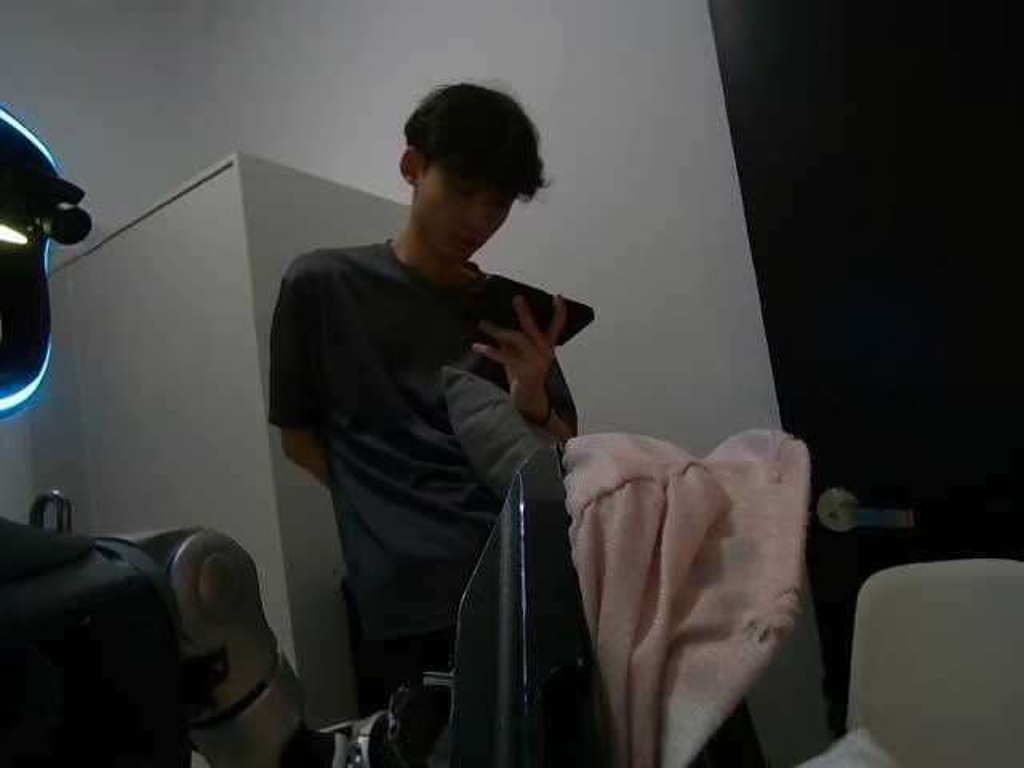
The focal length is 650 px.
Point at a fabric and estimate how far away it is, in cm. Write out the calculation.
Position in the image: (364, 335)
Edge pixels: (381, 636), (391, 249)
Size in the image = √((391 − 381)² + (636 − 249)²) = 387 px
Actual size ≈ 56.4 cm
Distance = focal length × actual size / size in the image = 650 × 56.4 / 387 = 94.7 cm
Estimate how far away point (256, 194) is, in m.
1.146
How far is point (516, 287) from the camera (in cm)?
81.8
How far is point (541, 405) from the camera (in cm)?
86.8
